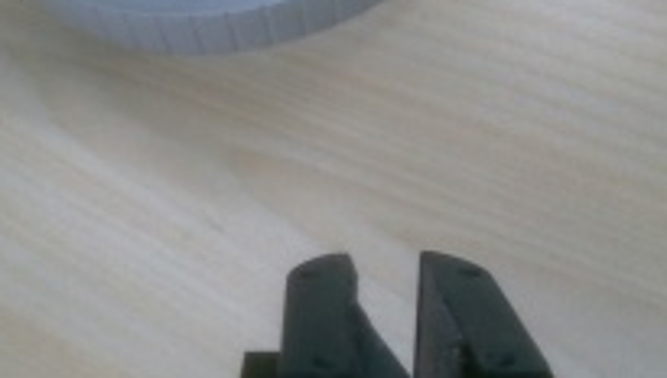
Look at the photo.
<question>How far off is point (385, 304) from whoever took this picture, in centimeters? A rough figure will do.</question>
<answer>approx. 17 cm</answer>
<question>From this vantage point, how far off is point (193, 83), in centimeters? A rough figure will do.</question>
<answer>approx. 21 cm</answer>
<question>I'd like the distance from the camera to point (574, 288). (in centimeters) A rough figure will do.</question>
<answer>approx. 17 cm</answer>
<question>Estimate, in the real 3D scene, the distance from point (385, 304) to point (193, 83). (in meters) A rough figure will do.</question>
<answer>approx. 0.09 m</answer>
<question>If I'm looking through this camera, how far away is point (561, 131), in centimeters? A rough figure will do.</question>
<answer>approx. 19 cm</answer>
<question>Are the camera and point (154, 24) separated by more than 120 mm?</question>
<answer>yes</answer>
